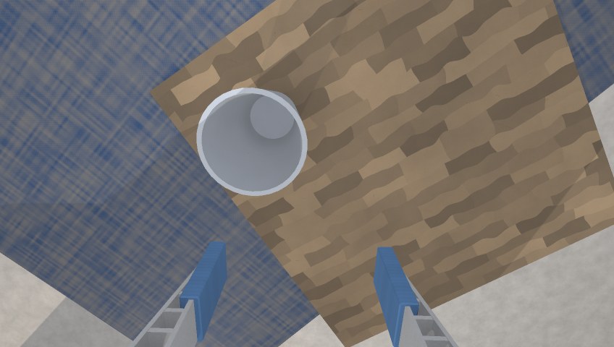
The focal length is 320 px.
Calculate the distance from the spot at (217, 113) to the cup at pixel (252, 141). In cm, please. Round it.

7

The spot at (217, 113) is it farther from camera than the cup at pixel (252, 141)? Reply YES or NO.

NO

The spot at (324, 1) or the spot at (205, 115), farther from camera?

spot at (324, 1)

Depth reading at the spot at (521, 26) in cm? Round it.

27

What's the distance from my viewpoint to the spot at (259, 303) in cm? Round it.

36

Checking: how far is the spot at (312, 305) from my camera right now in cm? Round it.

36

How much distance separates the camera from the spot at (583, 170) in cm? Round it.

31

The spot at (583, 170) to the spot at (205, 115), how far in cm? Round it.

35

